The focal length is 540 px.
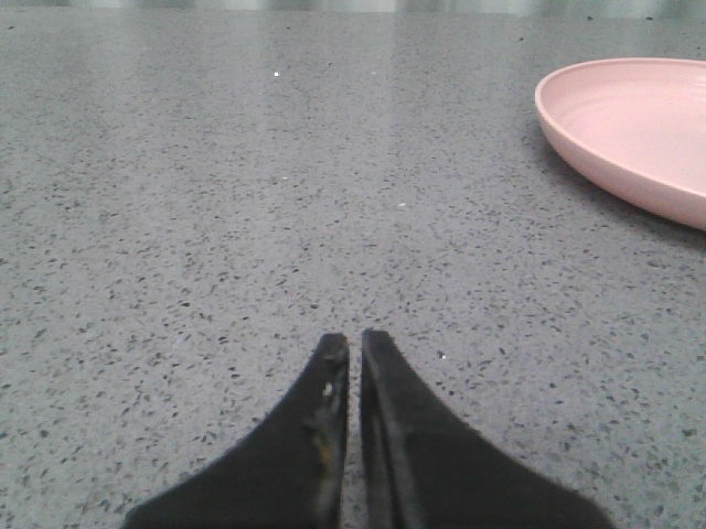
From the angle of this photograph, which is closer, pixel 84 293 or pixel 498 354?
pixel 498 354

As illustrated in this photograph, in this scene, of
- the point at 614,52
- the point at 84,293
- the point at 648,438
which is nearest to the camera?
the point at 648,438

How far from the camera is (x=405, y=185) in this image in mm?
271

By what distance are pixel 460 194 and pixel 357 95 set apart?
14.5 centimetres

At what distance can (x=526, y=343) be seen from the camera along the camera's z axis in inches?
7.18

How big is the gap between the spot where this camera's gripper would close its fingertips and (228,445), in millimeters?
52

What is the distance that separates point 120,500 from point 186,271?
92 mm

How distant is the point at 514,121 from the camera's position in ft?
1.111

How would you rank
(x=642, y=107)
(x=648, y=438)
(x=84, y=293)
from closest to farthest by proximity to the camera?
(x=648, y=438), (x=84, y=293), (x=642, y=107)

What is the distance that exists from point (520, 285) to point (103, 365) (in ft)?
0.485

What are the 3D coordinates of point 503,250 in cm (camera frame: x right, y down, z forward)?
(6.2, 0.3, 22.6)

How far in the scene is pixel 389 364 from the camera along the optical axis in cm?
9.6

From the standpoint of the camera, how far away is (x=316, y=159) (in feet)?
0.963

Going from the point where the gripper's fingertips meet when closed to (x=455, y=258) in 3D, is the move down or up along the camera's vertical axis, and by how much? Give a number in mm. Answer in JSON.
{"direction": "up", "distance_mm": 26}

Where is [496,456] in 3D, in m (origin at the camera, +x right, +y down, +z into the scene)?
(0.017, 0.026, 0.067)

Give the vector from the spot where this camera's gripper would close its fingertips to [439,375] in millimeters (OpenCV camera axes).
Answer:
(27, 9, 54)

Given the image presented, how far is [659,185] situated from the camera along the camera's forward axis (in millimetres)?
219

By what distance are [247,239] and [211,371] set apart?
0.073 m

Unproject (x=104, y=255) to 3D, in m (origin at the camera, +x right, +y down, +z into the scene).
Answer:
(-0.100, 0.005, 0.219)

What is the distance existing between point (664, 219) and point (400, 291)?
0.432 ft

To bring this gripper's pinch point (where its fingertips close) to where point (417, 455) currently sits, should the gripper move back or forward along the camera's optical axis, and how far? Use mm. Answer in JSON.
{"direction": "back", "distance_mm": 50}

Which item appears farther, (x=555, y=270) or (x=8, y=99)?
(x=8, y=99)

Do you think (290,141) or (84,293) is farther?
(290,141)

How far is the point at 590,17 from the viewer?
0.572 m

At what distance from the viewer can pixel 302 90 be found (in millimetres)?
383

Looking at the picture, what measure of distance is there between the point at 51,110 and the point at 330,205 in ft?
0.692

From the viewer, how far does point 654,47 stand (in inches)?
18.93
